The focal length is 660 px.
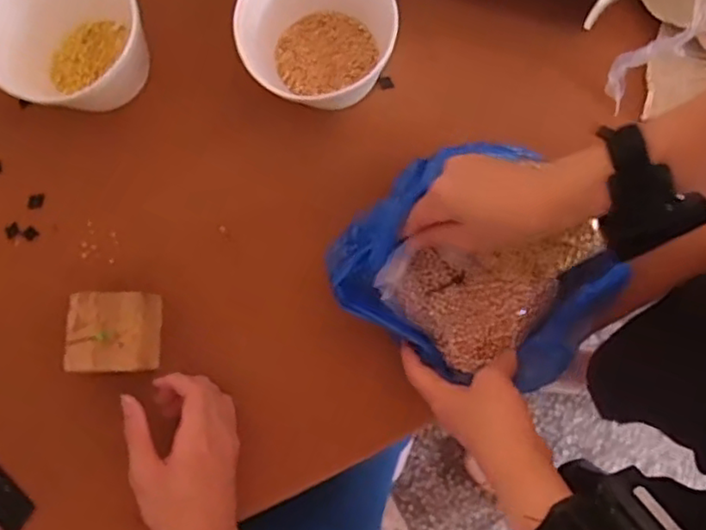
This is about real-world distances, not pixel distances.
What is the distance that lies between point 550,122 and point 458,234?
0.723 ft

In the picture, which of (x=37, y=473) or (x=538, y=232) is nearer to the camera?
(x=538, y=232)

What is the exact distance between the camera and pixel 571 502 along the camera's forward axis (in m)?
0.359

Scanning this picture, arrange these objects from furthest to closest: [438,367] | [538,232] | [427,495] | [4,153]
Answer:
[427,495], [4,153], [438,367], [538,232]

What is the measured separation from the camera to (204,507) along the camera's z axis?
18.91 inches

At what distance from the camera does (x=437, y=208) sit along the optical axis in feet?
1.473

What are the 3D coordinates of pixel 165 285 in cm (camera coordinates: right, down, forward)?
(-15.4, 1.7, 56.2)

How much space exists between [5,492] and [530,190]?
477 millimetres

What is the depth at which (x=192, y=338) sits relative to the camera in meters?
0.555

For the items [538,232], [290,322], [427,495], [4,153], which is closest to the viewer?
[538,232]

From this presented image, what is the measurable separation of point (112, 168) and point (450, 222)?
318mm

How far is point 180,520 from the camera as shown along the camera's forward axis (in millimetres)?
477

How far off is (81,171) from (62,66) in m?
0.095

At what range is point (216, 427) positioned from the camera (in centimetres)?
49.9

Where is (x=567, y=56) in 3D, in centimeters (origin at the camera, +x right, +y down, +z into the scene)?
(19.3, -18.7, 57.2)

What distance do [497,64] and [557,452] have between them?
2.554 feet

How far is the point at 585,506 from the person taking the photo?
36.2 centimetres

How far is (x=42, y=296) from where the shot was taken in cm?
58.5

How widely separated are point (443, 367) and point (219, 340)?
185mm

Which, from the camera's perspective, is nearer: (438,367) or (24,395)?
(438,367)

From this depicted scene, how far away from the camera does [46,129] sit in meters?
0.598

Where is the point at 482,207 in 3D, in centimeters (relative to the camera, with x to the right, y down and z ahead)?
(8.7, -3.8, 43.4)

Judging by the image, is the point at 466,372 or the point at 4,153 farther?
the point at 4,153
